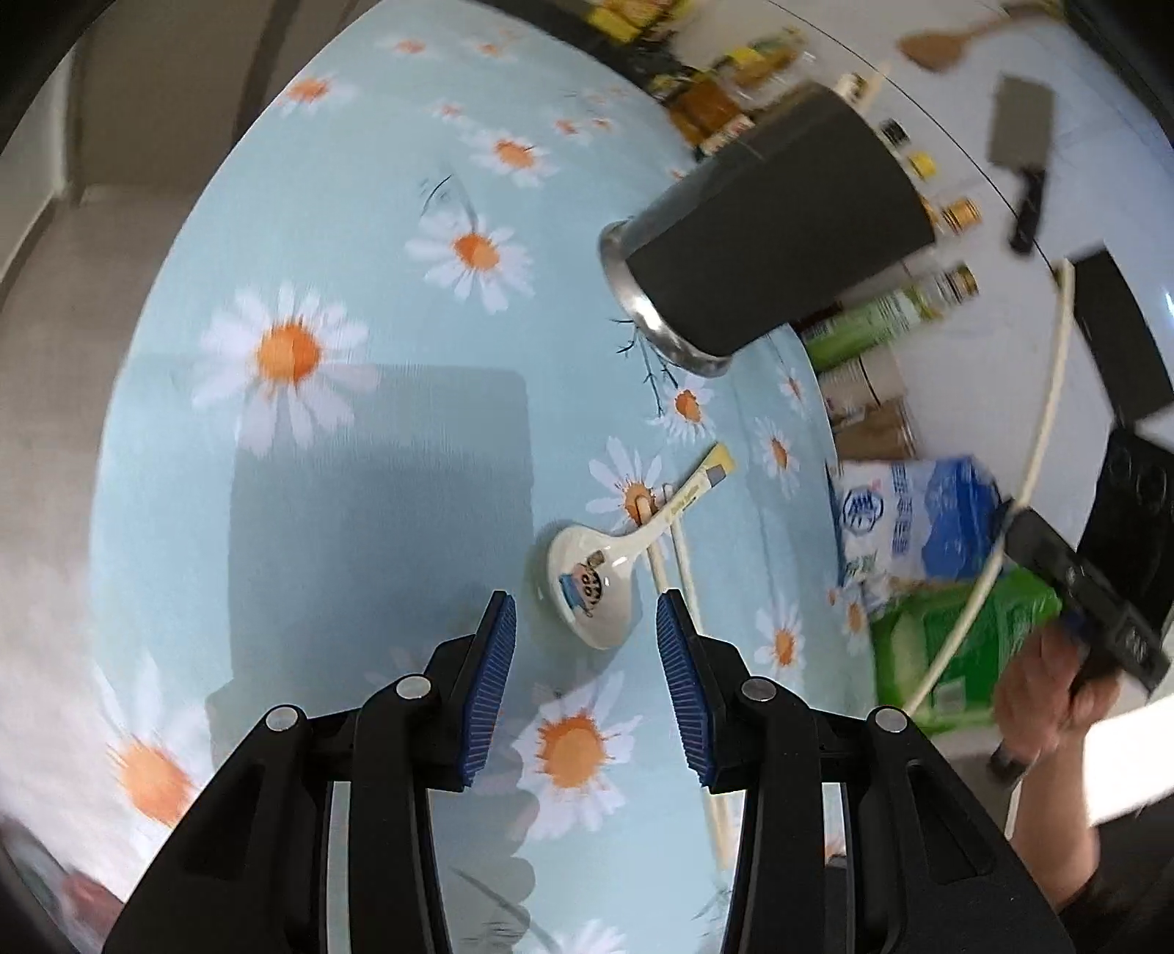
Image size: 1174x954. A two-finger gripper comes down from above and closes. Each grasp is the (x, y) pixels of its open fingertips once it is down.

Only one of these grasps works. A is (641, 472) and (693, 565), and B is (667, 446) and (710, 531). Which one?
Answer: B

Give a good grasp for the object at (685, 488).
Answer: [[681, 448], [712, 511]]

